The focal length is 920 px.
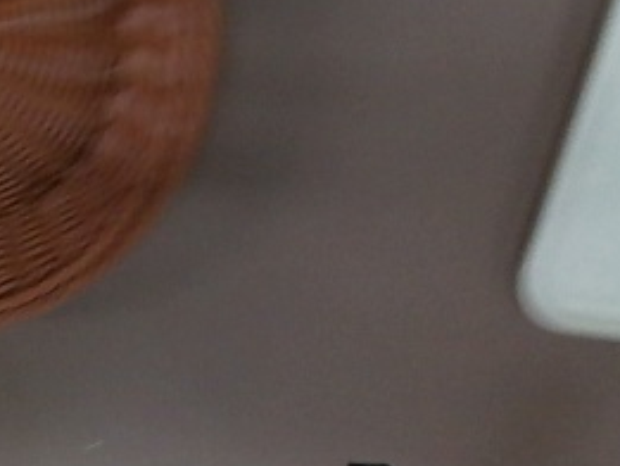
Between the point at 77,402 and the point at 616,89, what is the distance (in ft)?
1.071

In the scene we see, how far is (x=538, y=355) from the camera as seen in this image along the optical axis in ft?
1.759

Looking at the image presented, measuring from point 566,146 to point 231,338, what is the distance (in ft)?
0.649

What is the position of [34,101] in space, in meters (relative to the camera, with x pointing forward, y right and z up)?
(0.422, -0.131, 0.063)

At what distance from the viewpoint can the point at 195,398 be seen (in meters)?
0.524

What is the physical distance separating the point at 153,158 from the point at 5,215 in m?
0.091

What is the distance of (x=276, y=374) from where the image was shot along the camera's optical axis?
52.3cm

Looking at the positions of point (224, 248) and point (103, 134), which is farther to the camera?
point (224, 248)

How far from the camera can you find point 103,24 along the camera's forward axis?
408 mm

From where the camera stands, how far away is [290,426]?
0.540 m

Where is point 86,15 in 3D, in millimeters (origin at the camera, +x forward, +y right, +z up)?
(406, -102, 99)

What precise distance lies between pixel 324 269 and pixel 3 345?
0.180 metres

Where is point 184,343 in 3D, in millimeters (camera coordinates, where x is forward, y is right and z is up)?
(506, -70, -60)

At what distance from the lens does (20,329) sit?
0.490 metres

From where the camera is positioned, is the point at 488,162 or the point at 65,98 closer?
the point at 65,98

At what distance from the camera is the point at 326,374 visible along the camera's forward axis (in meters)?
0.526

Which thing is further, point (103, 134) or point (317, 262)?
point (317, 262)

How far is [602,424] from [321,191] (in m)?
0.221

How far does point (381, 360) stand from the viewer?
526 mm

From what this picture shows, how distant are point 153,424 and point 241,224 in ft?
0.448

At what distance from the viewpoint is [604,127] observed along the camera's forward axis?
1.562 ft
